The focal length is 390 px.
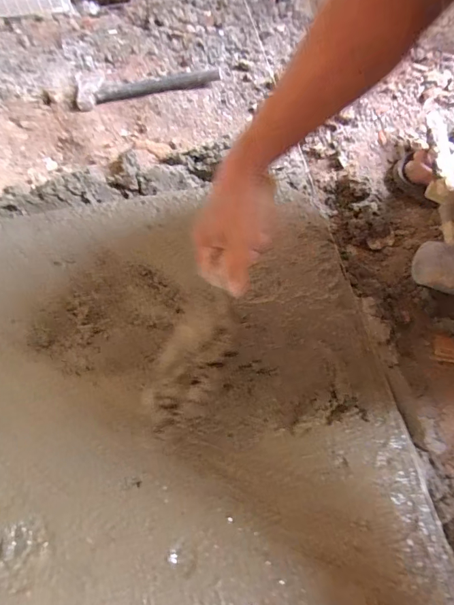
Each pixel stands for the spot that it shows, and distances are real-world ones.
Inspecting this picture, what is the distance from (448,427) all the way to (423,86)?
0.59 m

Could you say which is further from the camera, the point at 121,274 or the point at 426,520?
the point at 121,274

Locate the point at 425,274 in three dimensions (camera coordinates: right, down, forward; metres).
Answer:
(0.247, -0.035, 0.479)

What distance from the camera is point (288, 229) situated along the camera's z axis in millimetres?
553

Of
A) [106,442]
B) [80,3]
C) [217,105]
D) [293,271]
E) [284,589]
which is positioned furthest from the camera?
[80,3]

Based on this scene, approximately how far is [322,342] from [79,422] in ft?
0.97

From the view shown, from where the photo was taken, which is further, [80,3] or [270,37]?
[80,3]

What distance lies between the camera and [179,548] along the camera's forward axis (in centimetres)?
38.0

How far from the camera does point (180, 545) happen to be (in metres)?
0.38

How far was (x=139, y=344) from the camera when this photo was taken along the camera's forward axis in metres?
0.48

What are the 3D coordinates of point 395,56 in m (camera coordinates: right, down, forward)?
(0.144, -0.210, 0.330)

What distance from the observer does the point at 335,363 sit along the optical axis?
45.1 cm

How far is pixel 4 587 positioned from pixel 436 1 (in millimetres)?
639

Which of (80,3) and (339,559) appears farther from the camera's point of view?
(80,3)

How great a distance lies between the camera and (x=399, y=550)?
1.212 feet

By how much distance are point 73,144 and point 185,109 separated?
220 millimetres

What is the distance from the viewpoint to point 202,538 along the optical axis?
0.38 meters

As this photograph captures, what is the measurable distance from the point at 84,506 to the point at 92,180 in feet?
1.51

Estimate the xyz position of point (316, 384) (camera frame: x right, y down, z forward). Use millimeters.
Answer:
(103, 93, 443)

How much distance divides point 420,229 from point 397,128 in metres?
0.20

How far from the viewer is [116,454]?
42.5 cm

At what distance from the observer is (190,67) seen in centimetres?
77.9

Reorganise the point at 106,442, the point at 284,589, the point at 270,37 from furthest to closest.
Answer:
the point at 270,37 > the point at 106,442 > the point at 284,589
